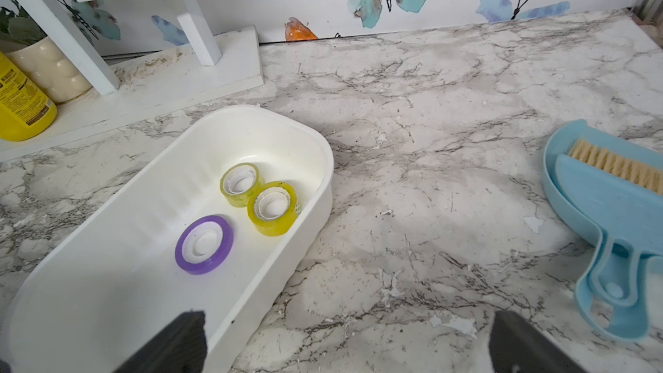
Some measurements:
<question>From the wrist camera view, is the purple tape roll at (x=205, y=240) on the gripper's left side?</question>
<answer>yes</answer>
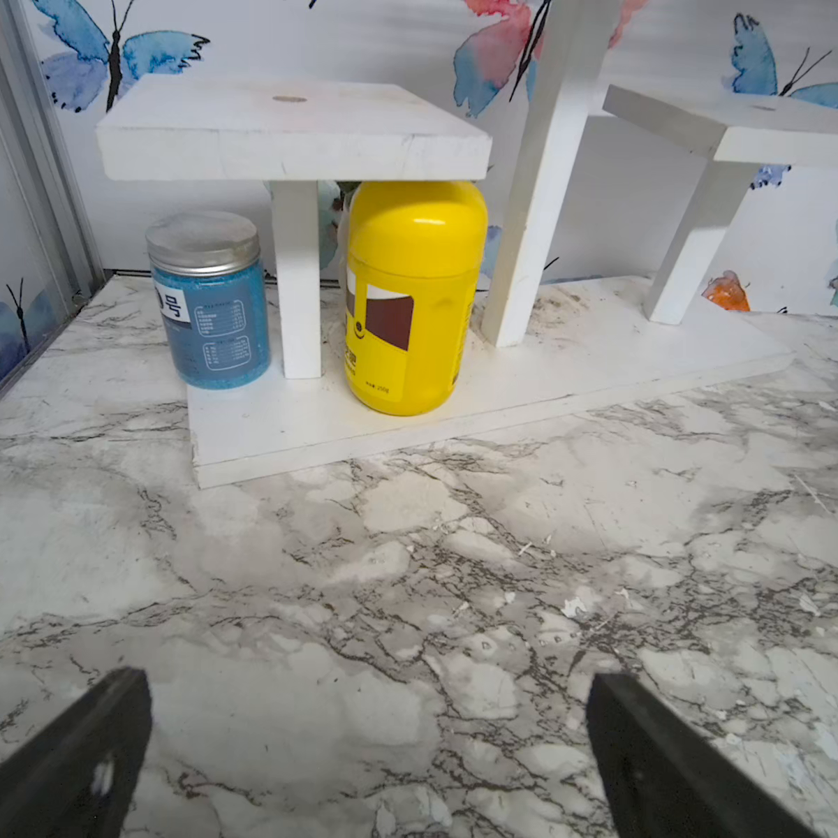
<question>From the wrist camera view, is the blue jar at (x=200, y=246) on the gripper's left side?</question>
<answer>yes</answer>
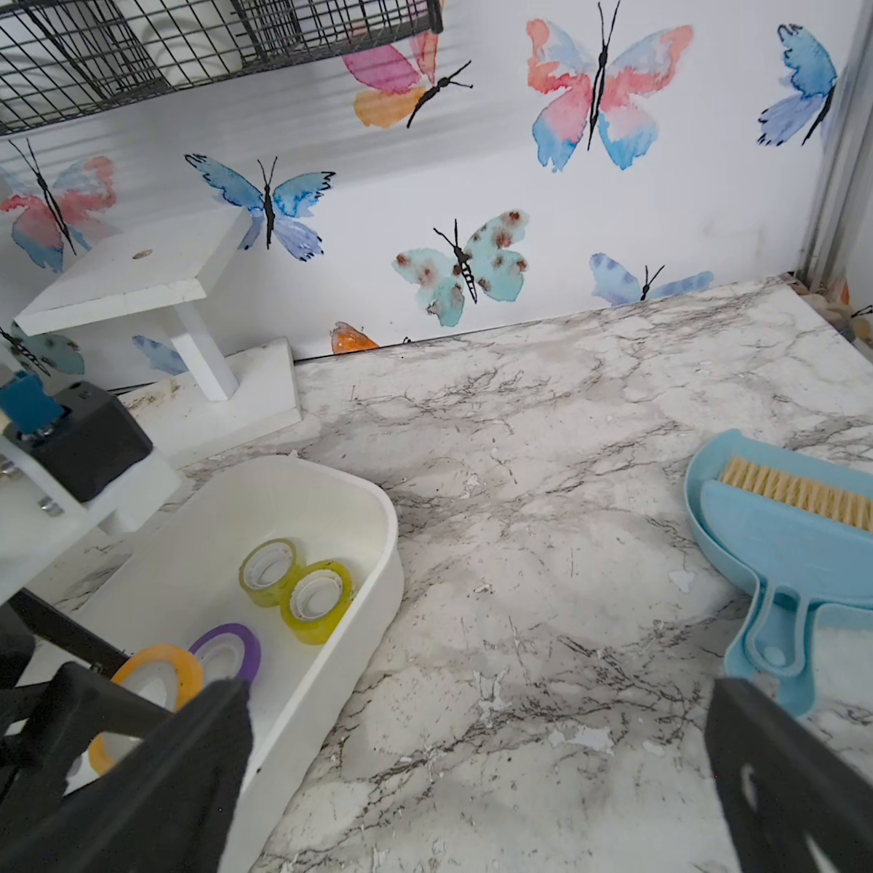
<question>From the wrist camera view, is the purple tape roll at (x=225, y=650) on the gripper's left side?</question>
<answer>yes</answer>
